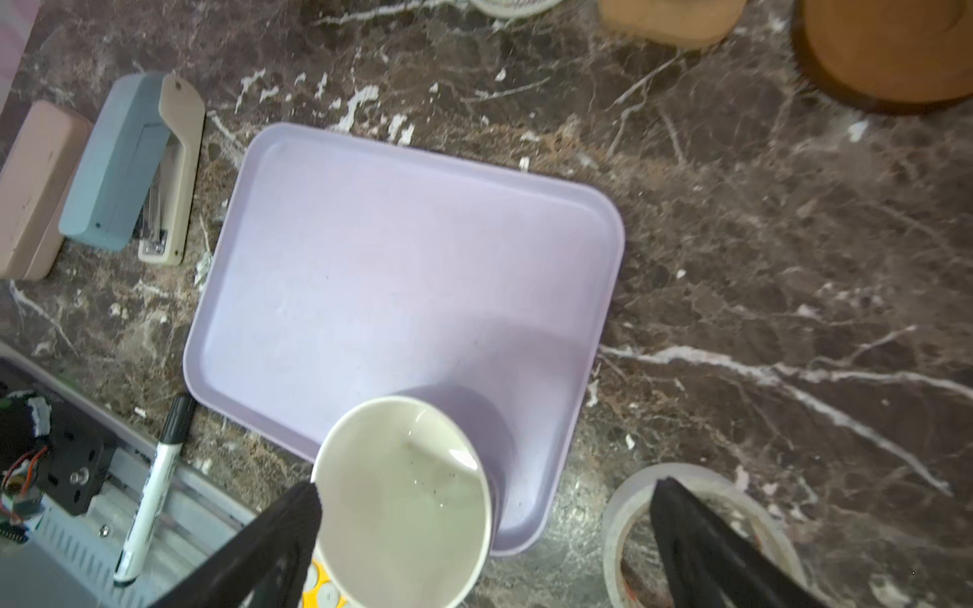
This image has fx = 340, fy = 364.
Input: gripper pushed 33 centimetres where it points... still short of the tray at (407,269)? Answer yes or no.
Output: No.
Input: left or right of the gripper, the tray?
Output: My answer: left.
